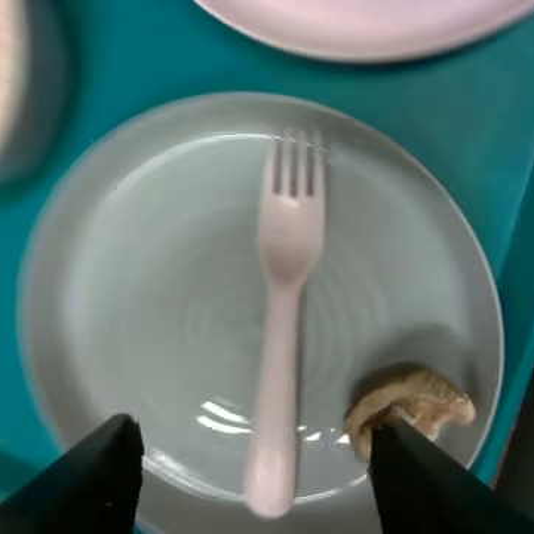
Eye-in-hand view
Compared with the fingertips, the round pale plate at (143, 301) sits off to the side by 49 mm to the left.
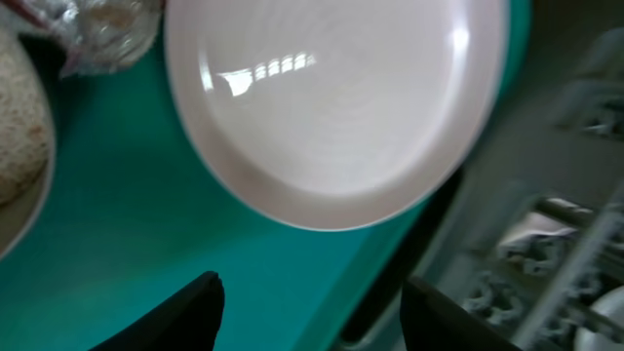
Compared with the fingertips, the silver foil wrapper sits off to the side by 70 mm to the left.
